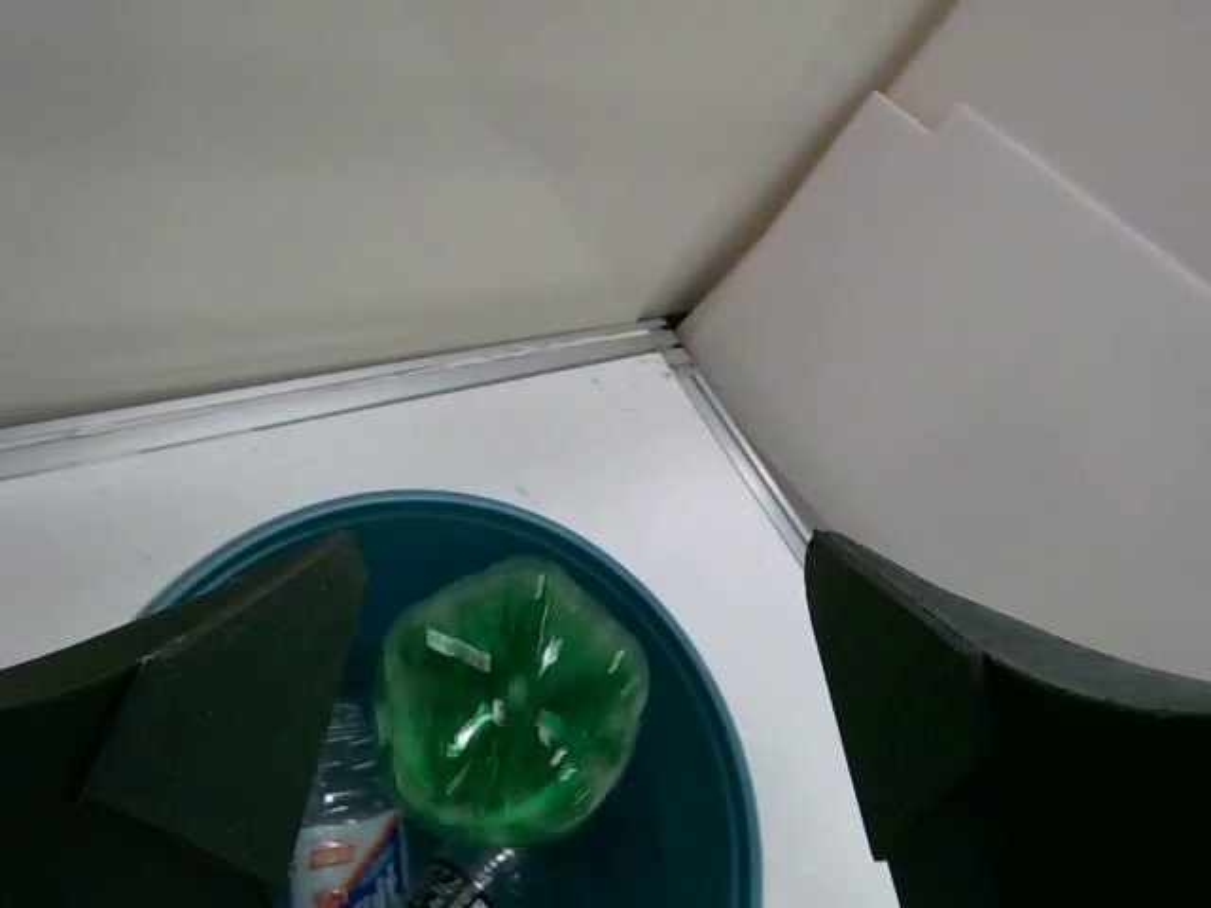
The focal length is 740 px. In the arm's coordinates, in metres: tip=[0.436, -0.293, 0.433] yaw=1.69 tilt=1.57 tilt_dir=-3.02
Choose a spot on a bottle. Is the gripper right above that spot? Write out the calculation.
Bottle: pixel (351, 859)
Going straight down, the gripper lands at: (317, 855)
Gap right in the picture ~ 0.017 m
Gap up in the picture ~ -0.001 m
Picture right, in the arm's axes = (cos(yaw), sin(yaw)) = (cos(1.69), sin(1.69)) = (-0.119, 0.993)
Picture up, in the arm's axes = (-sin(yaw), cos(yaw)) = (-0.993, -0.119)
Move = gap right * picture right + gap up * picture up = 0.017 * (-0.119, 0.993) + (-0.001) * (-0.993, -0.119) = (-0.001, 0.017) m
Goal = tip + move = (0.436, -0.293) + (-0.001, 0.017) = (0.435, -0.276) m
Distance to move = sqrt((-0.001)**2 + 0.017**2) = 0.017 m
Lined up (within 0.02 m)? 0.017 < 0.02, so yes
